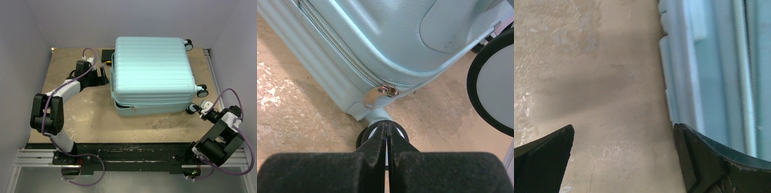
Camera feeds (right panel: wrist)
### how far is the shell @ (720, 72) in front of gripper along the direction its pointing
24mm

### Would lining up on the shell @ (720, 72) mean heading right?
Yep

